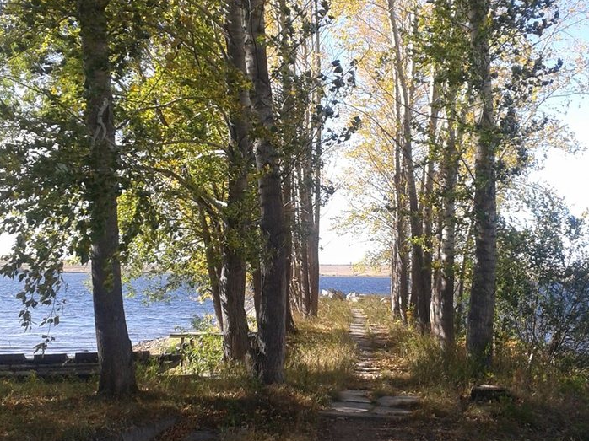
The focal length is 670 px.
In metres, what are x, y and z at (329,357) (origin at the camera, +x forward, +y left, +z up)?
(13.81, -0.72, -2.82)

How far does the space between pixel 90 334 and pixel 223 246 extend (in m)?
26.5

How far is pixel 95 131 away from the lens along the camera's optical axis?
7.44m

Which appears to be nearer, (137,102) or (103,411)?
(103,411)

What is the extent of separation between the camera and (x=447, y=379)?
11149mm

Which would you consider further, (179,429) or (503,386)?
(503,386)

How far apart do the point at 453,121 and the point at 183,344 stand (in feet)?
26.4

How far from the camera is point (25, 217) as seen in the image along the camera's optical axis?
6.71 meters

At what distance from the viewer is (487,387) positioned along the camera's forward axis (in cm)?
963

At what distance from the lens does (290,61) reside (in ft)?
31.7

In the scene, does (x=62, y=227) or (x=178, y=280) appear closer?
(x=62, y=227)

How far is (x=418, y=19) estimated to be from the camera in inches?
460

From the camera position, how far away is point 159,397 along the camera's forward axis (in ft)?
30.1

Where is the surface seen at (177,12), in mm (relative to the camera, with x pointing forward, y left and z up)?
(9380, 1615, 2882)

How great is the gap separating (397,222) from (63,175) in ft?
62.8

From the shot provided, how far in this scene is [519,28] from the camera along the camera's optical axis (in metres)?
10.4

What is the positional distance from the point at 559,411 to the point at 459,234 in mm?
7065

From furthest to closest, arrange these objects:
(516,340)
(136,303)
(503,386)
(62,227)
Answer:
(136,303) → (516,340) → (503,386) → (62,227)

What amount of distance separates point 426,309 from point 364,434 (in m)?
11.6

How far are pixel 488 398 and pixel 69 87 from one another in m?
8.01

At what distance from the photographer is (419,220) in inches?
651

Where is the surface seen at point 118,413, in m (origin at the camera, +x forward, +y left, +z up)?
(8.07, 2.11, -2.32)

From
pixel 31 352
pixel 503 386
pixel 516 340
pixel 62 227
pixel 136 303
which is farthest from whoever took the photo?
pixel 136 303
